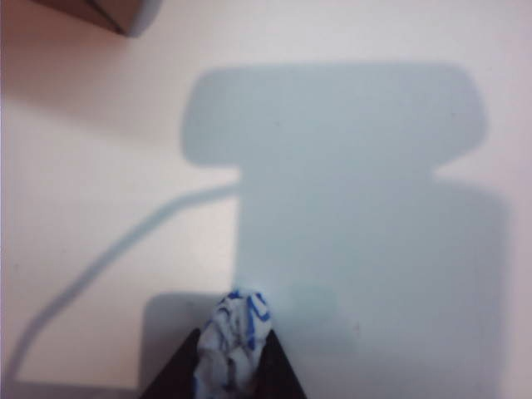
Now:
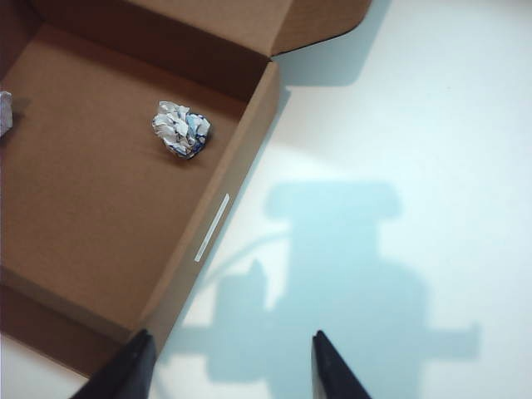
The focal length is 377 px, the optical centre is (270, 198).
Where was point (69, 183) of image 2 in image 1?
out of view
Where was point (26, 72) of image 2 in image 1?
out of view
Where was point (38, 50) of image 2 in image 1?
out of view
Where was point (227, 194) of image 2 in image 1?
out of view
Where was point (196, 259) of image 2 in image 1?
out of view
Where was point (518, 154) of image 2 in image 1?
out of view
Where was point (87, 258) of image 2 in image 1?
out of view
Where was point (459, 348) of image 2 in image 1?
out of view
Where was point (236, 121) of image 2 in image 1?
out of view
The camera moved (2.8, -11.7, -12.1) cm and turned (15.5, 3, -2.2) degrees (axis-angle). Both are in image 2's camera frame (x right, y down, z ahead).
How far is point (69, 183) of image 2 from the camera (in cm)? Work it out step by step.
Same point in image 1: out of view, so can't triangulate
Depth ≈ 26.3 cm
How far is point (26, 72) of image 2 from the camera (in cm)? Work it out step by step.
Same point in image 1: out of view, so can't triangulate
Depth ≈ 28.4 cm
